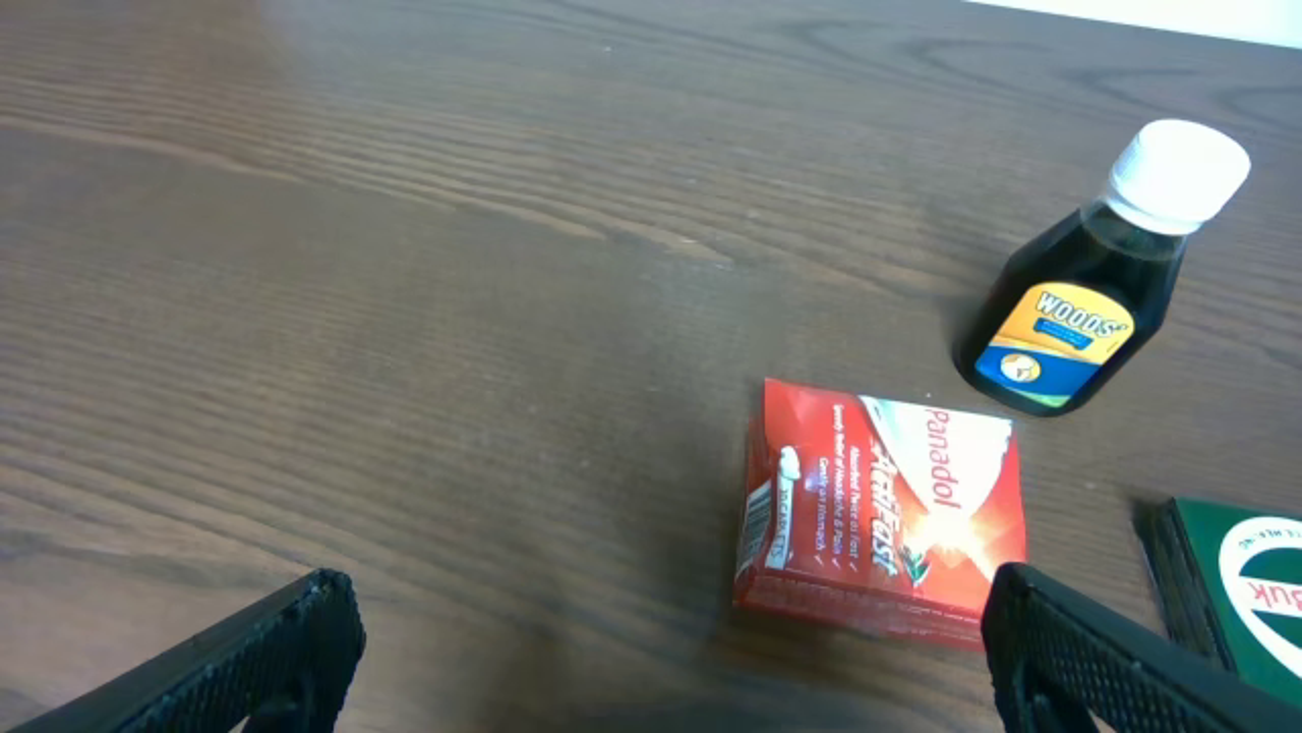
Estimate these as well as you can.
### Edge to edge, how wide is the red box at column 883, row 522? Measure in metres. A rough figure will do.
About 0.08 m across.

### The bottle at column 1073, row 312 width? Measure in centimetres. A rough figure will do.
roughly 5 cm

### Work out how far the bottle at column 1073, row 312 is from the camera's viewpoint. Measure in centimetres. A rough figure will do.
Looks like 22 cm.

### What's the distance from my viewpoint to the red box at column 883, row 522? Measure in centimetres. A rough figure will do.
The red box at column 883, row 522 sits about 19 cm away.

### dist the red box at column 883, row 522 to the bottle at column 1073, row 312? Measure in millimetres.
I'd say 101 mm.

